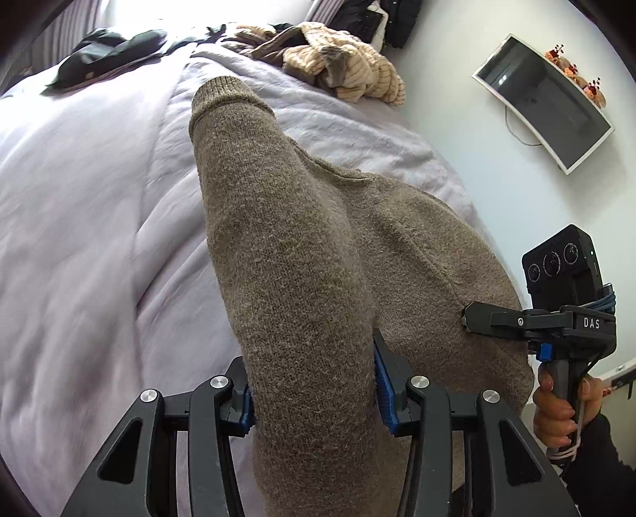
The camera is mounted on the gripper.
what is distance of the spot at pixel (x=256, y=199) to the camera
=> about 8.8 cm
Determine whether the spot at pixel (x=368, y=73) or the spot at pixel (x=315, y=370) is closer to the camera.
=> the spot at pixel (x=315, y=370)
What depth does the camera see the spot at pixel (x=386, y=253) at?
=> about 15.8 cm
camera to the spot at pixel (x=349, y=352) distance pls
=> about 7.9 cm
Which of the spot at pixel (x=440, y=397) and the spot at pixel (x=266, y=199) is at the greater distance from the camera?
=> the spot at pixel (x=266, y=199)
Could you work out the distance between the spot at pixel (x=386, y=253) and the spot at pixel (x=368, y=73)?
=> about 61.6 cm
How far from the spot at pixel (x=266, y=199) is the spot at pixel (x=315, y=370)?
=> about 6.3 cm
